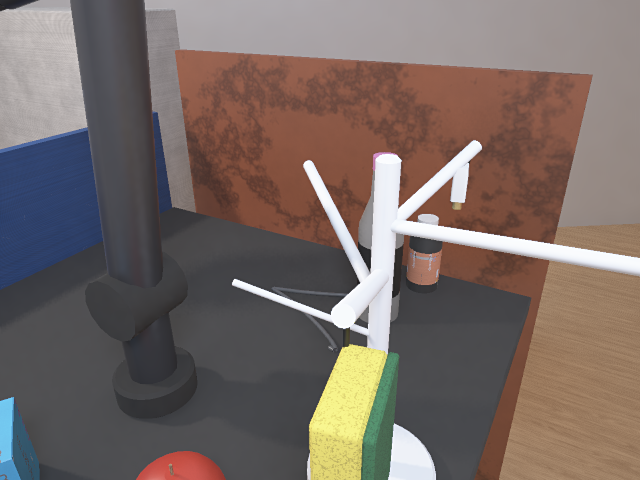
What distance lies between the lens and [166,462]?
39.7 cm

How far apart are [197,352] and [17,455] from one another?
0.806 ft

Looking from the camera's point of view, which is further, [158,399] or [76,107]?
[76,107]

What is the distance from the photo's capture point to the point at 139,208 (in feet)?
1.436

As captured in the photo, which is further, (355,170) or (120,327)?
(355,170)

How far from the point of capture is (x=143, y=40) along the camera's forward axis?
0.383 m

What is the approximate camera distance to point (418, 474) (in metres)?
0.454

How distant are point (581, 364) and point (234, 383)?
1841 mm

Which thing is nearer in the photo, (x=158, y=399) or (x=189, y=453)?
(x=189, y=453)

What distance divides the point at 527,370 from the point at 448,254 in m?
1.335

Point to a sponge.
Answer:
(355, 417)

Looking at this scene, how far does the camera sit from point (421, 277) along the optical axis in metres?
0.738

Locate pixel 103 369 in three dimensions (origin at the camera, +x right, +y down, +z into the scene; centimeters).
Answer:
(-26.5, 15.9, 60.3)

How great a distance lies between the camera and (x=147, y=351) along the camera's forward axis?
0.512 metres

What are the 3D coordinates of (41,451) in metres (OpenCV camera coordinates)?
(-0.280, 0.213, 0.496)

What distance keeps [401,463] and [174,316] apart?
1.257 feet

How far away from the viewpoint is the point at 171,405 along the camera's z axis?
20.93 inches

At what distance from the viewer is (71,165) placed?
84.7 cm
